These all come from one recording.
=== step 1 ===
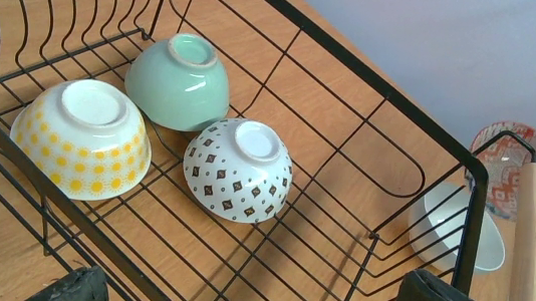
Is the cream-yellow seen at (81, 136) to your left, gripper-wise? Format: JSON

{"answer": true}

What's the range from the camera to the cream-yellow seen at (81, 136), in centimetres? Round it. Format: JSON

{"answer_cm": 31}

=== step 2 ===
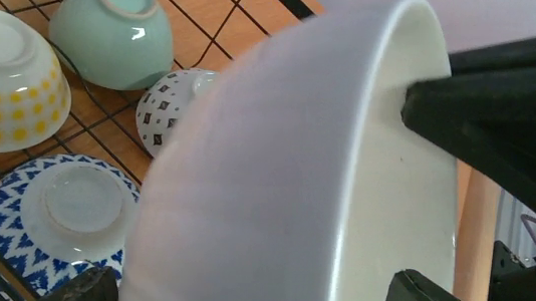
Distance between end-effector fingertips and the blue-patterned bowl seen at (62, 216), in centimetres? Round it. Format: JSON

{"answer_cm": 17}

